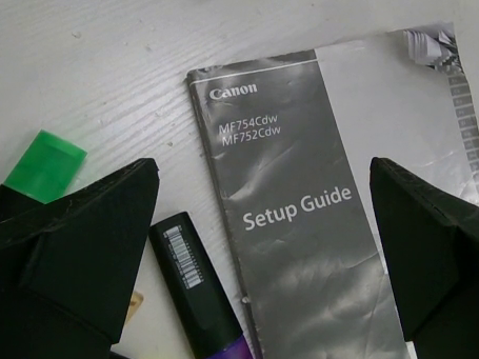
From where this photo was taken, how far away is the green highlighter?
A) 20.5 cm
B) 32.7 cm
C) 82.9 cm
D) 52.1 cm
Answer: A
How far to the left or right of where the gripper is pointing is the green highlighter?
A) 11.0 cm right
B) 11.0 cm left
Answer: B
